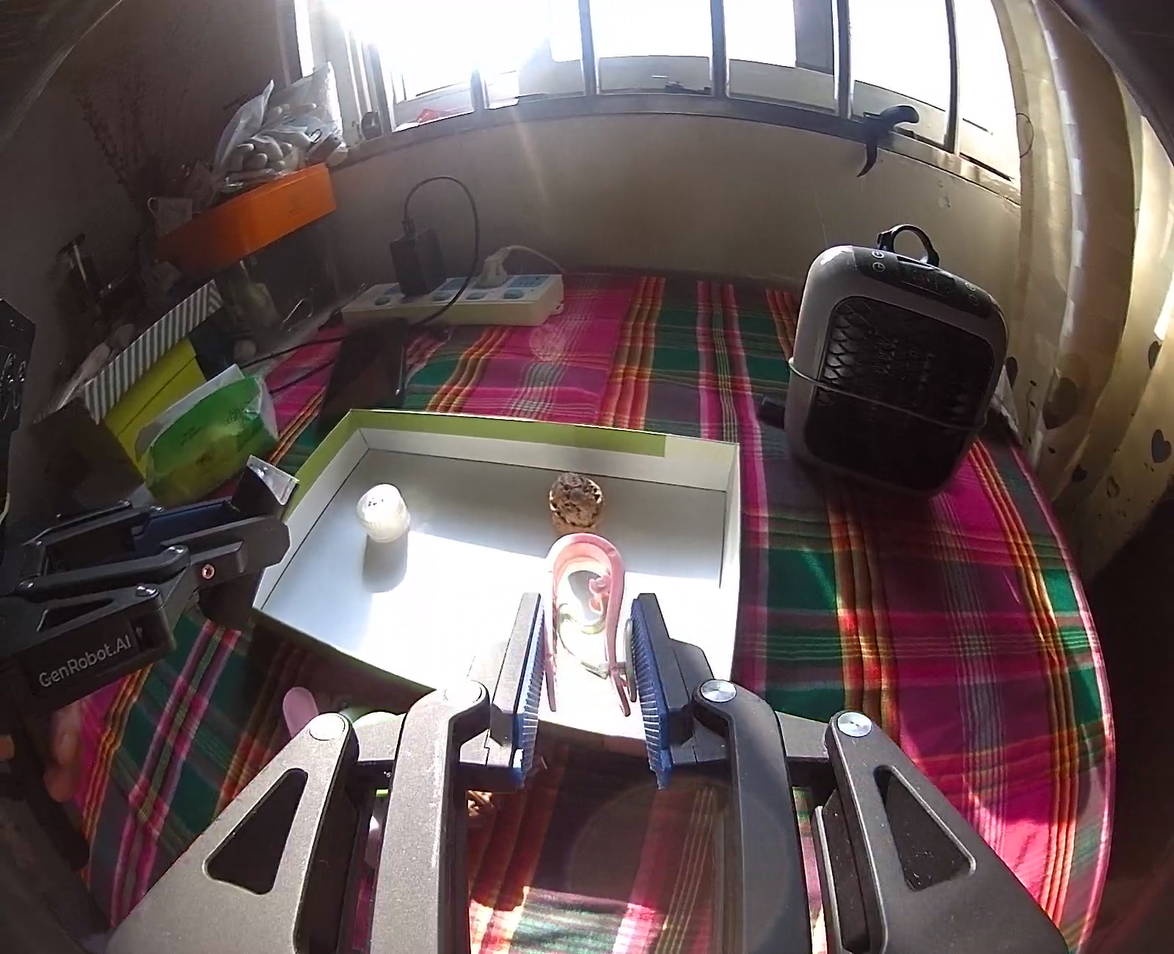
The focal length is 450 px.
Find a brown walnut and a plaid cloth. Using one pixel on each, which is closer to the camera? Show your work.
Brown walnut: at (577, 500), depth ≈ 20.9 cm
Plaid cloth: at (917, 587), depth ≈ 18.6 cm
Depths: 18.6 < 20.9
Closer: plaid cloth
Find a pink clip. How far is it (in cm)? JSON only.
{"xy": [614, 590], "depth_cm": 11.5}
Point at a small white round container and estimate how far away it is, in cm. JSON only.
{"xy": [381, 511], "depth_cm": 22.3}
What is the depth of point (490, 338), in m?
0.386
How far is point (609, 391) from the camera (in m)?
0.314
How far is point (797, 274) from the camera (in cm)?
43.6
